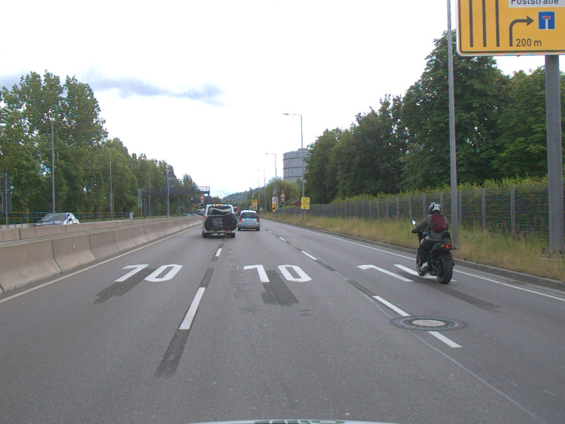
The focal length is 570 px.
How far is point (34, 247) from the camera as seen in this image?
12398 millimetres

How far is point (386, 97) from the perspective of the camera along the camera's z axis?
70731 mm

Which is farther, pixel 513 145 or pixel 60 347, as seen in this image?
pixel 513 145

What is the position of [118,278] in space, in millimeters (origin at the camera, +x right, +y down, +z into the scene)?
(-3722, 1447, 12850)

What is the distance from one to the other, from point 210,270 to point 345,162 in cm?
5907

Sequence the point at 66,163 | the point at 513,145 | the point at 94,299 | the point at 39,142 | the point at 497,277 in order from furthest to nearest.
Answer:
the point at 66,163 → the point at 39,142 → the point at 513,145 → the point at 497,277 → the point at 94,299

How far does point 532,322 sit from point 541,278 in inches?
189

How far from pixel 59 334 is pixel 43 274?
6.05 m

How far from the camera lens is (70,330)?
24.0 ft

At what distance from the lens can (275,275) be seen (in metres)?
13.6

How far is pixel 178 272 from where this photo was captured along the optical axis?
14377 millimetres

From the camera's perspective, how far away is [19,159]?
57523mm

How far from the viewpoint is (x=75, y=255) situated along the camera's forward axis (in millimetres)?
15476

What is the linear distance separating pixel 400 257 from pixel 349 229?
15.2 m

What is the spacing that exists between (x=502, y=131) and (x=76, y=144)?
54.6 metres

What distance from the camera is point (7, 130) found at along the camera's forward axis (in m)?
60.0

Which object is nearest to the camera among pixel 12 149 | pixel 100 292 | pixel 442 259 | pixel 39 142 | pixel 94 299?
pixel 94 299

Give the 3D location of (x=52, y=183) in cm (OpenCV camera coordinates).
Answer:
(-3190, -373, 7818)

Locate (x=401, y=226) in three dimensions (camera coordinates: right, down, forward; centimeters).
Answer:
(574, 68, 2763)

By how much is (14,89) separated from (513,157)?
6596 centimetres

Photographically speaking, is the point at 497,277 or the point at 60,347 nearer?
the point at 60,347

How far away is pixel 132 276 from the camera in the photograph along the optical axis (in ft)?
44.0

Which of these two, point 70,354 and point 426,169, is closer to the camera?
point 70,354
